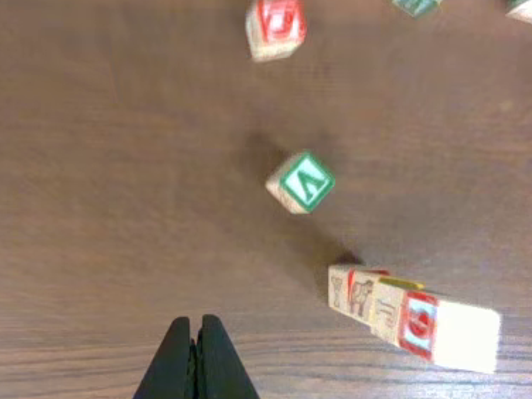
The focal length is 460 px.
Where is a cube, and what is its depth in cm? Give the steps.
Position in the image: (276, 23)
Edges: (246, 31), (305, 21)
Span in the image = √((305 - 246)² + (31 - 21)²) = 60 px
Real span ≈ 4.1 cm
Depth = focal length · real span / span in the image = 460 · 4.1 / 60 = 31.4 cm
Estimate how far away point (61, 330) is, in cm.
30.3
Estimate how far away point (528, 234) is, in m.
0.354
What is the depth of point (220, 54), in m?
0.333
